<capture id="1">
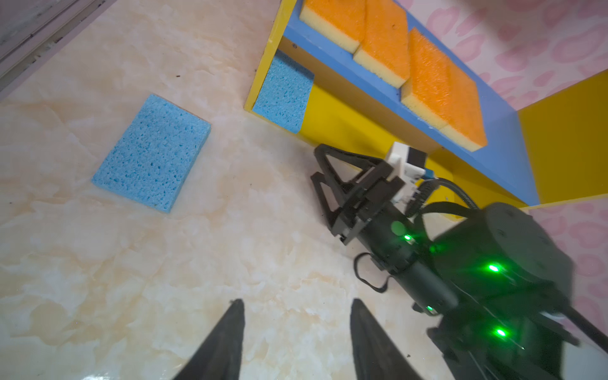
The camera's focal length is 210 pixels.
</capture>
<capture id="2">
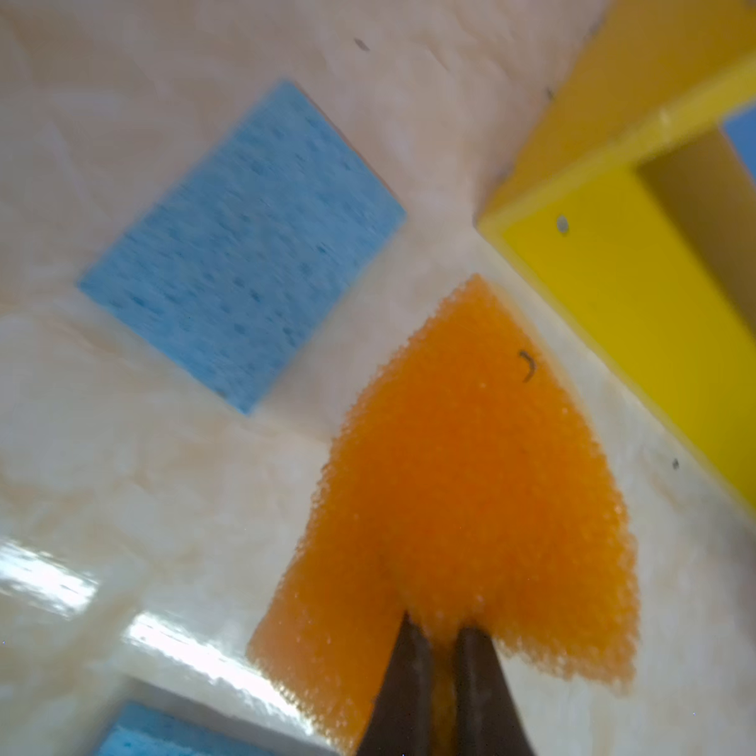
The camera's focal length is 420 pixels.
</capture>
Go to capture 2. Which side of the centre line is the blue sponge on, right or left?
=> left
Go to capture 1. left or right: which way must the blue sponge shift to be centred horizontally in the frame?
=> right
